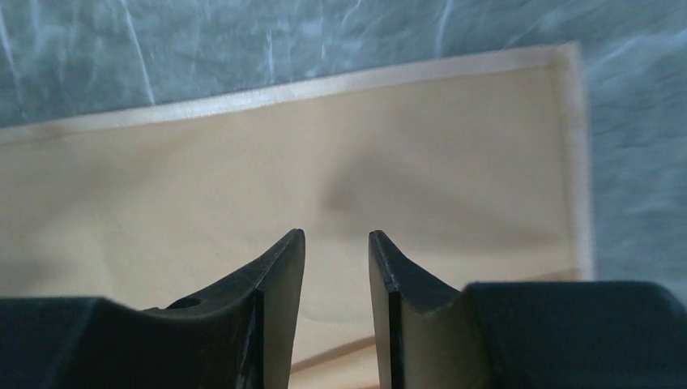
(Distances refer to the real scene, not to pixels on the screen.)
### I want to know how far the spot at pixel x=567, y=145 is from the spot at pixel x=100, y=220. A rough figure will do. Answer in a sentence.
They're about 24 centimetres apart.

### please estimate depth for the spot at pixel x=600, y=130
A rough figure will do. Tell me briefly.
Somewhere near 15 centimetres.

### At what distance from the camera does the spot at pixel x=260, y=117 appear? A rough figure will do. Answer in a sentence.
It's roughly 17 centimetres from the lens.

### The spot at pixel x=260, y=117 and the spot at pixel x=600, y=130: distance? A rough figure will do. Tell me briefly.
Somewhere around 15 centimetres.

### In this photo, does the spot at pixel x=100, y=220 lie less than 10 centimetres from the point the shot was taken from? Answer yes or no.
no

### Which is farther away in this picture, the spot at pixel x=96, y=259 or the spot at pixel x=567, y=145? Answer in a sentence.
The spot at pixel x=96, y=259 is the more distant one.

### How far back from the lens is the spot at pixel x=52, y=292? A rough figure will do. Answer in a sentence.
The camera is 20 centimetres from the spot at pixel x=52, y=292.

